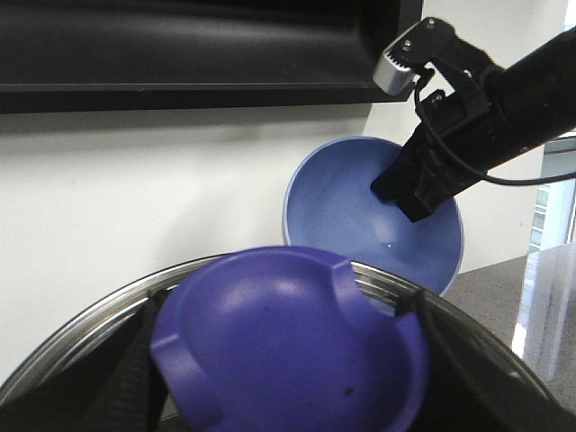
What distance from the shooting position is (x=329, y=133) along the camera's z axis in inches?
21.96

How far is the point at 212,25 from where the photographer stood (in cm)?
43.0

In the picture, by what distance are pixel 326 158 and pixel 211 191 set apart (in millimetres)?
185

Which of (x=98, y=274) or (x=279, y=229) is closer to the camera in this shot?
(x=98, y=274)

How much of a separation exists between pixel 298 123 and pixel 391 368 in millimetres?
457

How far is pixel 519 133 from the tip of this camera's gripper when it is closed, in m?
0.23

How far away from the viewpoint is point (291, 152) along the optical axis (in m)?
0.54

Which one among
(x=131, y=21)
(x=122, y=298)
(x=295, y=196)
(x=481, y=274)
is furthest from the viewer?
(x=481, y=274)

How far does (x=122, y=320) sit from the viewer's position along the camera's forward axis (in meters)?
0.09

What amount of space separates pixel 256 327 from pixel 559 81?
245mm

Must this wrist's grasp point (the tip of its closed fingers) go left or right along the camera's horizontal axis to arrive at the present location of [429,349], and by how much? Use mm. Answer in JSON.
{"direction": "right", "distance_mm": 33}

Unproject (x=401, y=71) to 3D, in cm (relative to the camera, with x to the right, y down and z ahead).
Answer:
(7.7, -8.6, 30.2)

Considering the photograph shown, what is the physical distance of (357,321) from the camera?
103 millimetres

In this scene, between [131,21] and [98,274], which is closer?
[131,21]

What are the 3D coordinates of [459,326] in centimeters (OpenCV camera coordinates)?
(3.6, 2.7, 9.5)

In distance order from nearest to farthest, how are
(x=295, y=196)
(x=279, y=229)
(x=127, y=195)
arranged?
(x=295, y=196) < (x=127, y=195) < (x=279, y=229)

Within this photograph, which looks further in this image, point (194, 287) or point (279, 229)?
point (279, 229)

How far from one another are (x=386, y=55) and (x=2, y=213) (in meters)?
0.36

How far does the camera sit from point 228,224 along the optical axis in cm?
52.5

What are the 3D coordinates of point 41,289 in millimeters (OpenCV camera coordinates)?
(-245, 91, 444)

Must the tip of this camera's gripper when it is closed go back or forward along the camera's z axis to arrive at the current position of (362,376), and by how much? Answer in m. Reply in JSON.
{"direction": "back", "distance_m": 0.022}

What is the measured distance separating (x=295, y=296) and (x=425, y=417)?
0.128 feet

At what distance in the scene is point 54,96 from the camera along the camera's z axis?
34.8 cm

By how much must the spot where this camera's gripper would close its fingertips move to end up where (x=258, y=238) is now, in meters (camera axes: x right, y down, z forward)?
(-0.037, 0.018, 0.433)

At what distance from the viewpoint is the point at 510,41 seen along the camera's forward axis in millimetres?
663

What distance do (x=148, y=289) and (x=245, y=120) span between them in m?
0.35

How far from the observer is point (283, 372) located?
0.316ft
